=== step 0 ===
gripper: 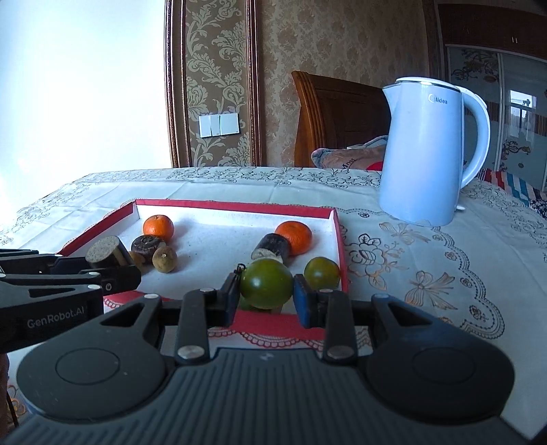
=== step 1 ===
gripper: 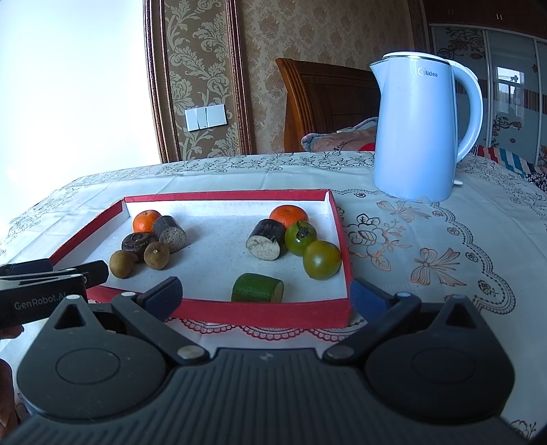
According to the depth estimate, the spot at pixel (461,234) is 24.8 cm from the camera.
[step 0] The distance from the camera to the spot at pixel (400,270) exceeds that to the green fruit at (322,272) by 3.4 cm.
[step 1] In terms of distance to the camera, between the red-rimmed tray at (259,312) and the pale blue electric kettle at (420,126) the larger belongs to the pale blue electric kettle.
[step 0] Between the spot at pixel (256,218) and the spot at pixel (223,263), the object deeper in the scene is the spot at pixel (256,218).
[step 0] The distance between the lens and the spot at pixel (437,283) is 22.5 cm.
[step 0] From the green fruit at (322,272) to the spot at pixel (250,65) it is 104.1 cm.
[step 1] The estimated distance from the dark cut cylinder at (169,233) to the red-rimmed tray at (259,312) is 15.2 cm.
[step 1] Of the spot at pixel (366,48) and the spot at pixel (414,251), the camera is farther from the spot at pixel (366,48).
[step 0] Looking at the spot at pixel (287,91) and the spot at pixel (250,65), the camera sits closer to the spot at pixel (250,65).
